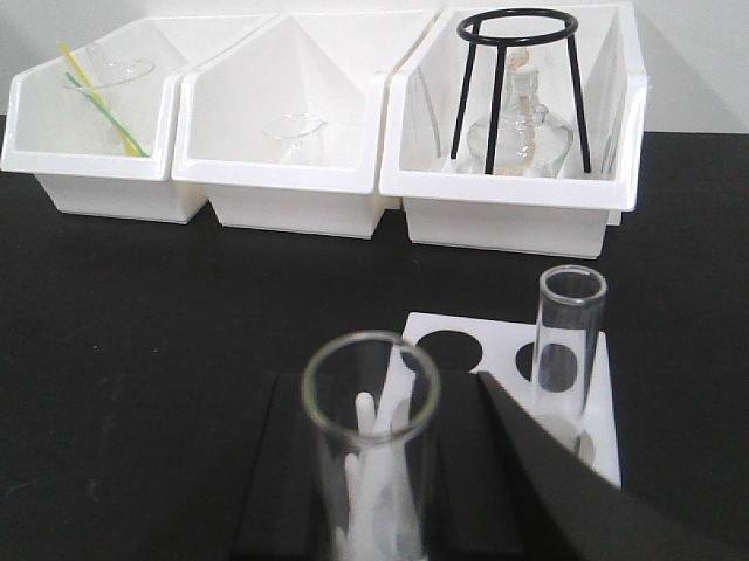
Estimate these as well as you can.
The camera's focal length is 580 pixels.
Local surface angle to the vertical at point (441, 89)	1°
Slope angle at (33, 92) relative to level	79°
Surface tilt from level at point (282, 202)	79°
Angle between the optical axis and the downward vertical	52°
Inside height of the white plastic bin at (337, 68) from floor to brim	10.8 cm
